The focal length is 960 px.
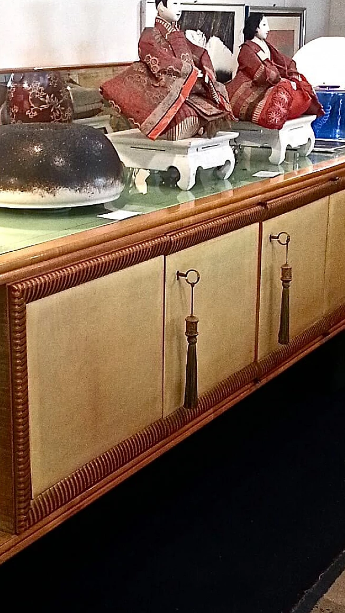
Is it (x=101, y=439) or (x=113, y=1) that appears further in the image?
(x=113, y=1)

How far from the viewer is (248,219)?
2105 mm

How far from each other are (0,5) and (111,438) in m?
1.05

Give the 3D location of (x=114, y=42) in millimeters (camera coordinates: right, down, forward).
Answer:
(-158, -720, 2597)

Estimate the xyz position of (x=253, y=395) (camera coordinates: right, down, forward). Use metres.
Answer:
(0.28, 0.31, 3.39)

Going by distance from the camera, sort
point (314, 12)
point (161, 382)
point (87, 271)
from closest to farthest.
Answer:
point (87, 271) < point (161, 382) < point (314, 12)

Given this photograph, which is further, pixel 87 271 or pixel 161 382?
pixel 161 382

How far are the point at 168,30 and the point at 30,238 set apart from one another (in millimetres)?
841

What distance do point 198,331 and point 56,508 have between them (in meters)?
0.51

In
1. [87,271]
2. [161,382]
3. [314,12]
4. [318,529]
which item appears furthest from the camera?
[314,12]

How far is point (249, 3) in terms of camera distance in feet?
10.7

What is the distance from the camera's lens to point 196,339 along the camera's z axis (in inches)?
76.9

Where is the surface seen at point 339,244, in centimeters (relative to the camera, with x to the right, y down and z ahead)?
(46, -17, 265)

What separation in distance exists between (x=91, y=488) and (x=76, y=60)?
3.97 ft

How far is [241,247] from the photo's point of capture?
6.88 feet

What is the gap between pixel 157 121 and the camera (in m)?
2.12

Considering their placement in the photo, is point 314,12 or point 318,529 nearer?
point 318,529

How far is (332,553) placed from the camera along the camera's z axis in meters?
2.42

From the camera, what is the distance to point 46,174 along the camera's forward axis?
5.67 feet

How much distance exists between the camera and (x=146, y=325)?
1.80 metres

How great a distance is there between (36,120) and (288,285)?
718mm

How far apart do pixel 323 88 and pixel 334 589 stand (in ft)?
4.96

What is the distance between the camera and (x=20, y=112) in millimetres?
2065
